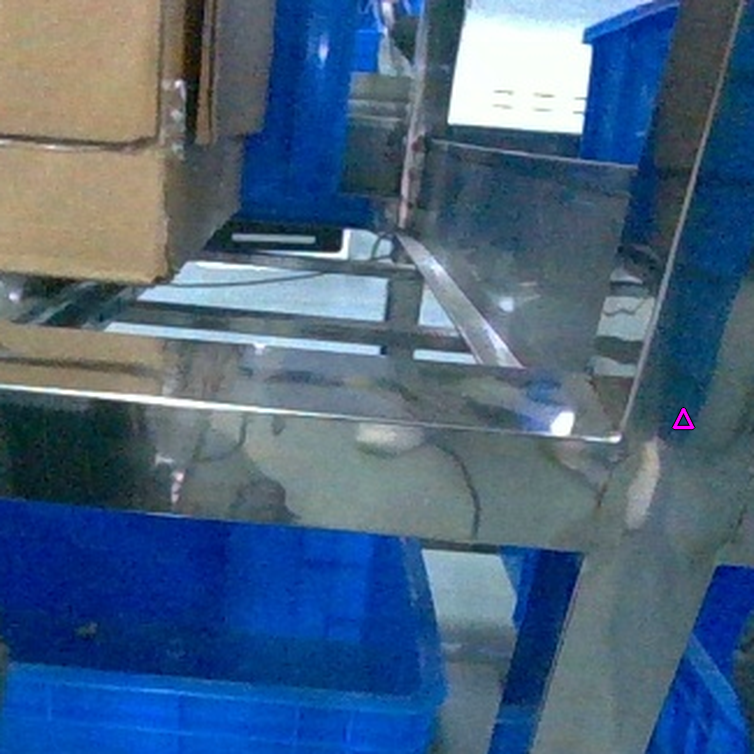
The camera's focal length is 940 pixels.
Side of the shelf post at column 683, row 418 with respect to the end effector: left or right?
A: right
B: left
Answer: A
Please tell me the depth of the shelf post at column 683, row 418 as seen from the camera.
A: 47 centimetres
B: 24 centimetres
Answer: B
